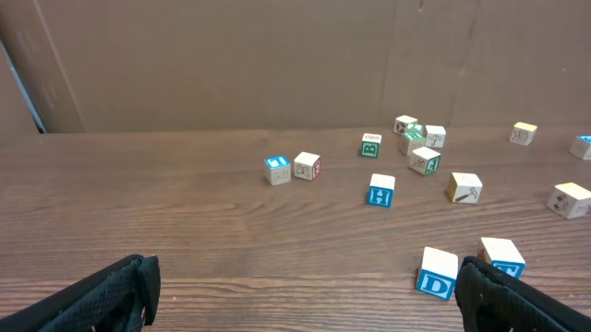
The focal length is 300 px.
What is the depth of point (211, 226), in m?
0.36
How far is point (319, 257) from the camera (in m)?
0.32
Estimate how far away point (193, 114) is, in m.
0.63
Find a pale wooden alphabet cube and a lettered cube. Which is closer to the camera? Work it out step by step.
Pale wooden alphabet cube: pixel (307, 161), depth ≈ 44.0 cm
Lettered cube: pixel (434, 275), depth ≈ 26.3 cm
Compare the depths: 26.3 < 44.0
Answer: lettered cube
